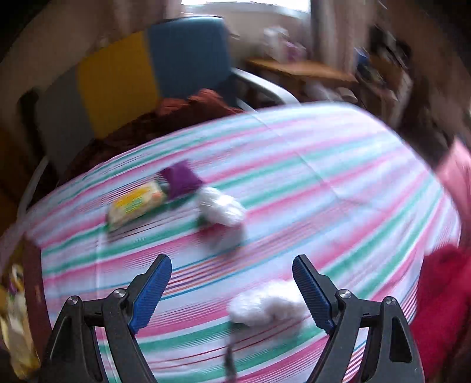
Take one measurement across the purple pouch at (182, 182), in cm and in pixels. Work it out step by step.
True size ≈ 5.1 cm
Edges: (175, 163), (187, 194)
Size in the image = √((187 - 175)² + (194 - 163)²) = 33 px
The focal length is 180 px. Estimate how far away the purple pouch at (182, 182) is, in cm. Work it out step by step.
Depth = focal length · true size / size in the image = 180 · 5.1 / 33 = 27.8 cm
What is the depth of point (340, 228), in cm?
20.9
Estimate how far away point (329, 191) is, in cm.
24.8
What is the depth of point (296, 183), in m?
0.26
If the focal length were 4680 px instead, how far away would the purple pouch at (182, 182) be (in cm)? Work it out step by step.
Depth = focal length · true size / size in the image = 4680 · 5.1 / 33 = 723.3 cm
